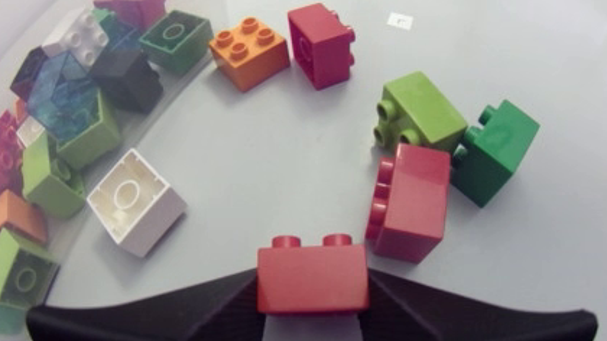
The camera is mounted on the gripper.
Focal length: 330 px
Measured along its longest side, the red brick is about 3.2 cm.
